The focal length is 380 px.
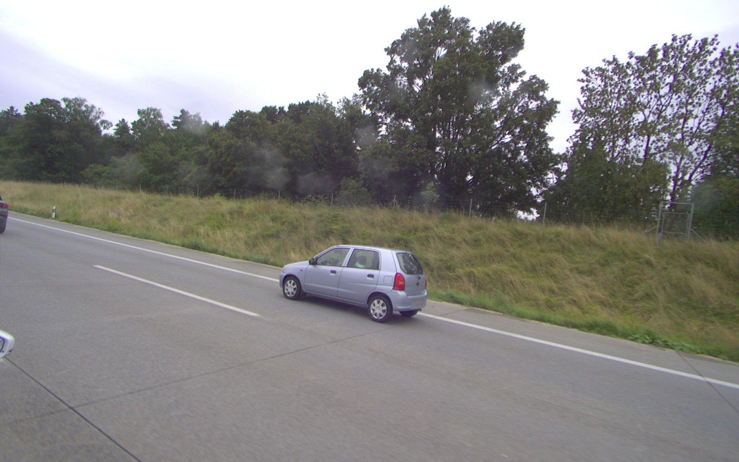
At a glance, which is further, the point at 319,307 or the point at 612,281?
the point at 612,281

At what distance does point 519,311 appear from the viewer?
11.6m

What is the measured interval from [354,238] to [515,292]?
910cm

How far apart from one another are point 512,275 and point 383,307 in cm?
1018

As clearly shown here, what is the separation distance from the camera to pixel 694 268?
14266 millimetres

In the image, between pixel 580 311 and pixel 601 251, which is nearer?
pixel 580 311

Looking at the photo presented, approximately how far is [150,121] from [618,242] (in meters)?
86.3

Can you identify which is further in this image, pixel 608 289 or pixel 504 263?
pixel 504 263

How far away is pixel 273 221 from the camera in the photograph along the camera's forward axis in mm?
25260

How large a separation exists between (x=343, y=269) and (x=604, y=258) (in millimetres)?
12947

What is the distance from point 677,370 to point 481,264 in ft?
34.4

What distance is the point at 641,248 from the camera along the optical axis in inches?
624

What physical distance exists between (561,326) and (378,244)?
36.5 feet

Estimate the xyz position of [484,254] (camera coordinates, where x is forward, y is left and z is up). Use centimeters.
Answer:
(1766, -528, -59)

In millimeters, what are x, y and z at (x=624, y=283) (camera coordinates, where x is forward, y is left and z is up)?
(14701, -9826, -1568)

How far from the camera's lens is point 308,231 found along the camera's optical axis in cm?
2239

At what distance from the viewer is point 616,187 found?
26.1 metres

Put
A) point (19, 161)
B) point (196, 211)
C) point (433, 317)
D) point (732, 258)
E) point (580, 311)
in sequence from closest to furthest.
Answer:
point (433, 317) < point (580, 311) < point (732, 258) < point (196, 211) < point (19, 161)

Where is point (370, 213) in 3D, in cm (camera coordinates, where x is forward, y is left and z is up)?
(2369, 5, 165)

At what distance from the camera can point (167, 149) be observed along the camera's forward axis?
52219mm

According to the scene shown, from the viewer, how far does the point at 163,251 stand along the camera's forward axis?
52.1 ft

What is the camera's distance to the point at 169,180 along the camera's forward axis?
50164 millimetres

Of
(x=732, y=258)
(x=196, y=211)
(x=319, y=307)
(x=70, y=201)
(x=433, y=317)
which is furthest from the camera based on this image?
(x=70, y=201)
